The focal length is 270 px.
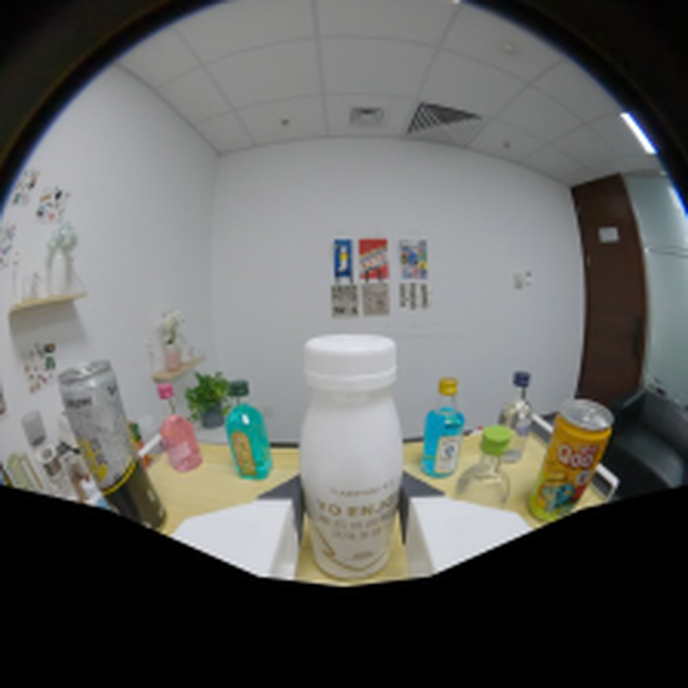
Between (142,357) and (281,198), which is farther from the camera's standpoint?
(281,198)

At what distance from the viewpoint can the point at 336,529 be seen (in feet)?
0.334

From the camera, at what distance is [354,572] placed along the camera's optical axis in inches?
4.35

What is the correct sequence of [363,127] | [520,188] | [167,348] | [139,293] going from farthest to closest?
1. [520,188]
2. [363,127]
3. [167,348]
4. [139,293]

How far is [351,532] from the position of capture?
101mm

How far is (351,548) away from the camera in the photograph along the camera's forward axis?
0.104 metres

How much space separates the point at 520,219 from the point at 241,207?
2.365 m

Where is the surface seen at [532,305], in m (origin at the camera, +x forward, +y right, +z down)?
(1.934, 1.676, -0.358)

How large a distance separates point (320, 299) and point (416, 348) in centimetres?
79.9

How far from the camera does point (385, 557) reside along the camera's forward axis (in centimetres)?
11.9

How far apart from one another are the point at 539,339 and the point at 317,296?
2004 millimetres

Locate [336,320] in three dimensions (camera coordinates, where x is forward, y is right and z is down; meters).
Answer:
(1.941, -0.057, -0.181)

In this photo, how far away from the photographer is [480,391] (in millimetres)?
2065

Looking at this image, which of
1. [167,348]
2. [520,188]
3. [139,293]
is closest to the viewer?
[139,293]

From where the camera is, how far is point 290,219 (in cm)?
180.2

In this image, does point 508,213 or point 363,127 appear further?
point 508,213

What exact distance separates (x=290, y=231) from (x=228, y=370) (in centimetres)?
116.9

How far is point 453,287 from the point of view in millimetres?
1903

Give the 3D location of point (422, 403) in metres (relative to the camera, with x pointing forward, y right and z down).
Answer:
(2.074, 0.631, 0.469)

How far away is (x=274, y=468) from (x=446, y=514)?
0.229 m

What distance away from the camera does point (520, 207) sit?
5.813ft

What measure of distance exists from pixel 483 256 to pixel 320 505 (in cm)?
223.2
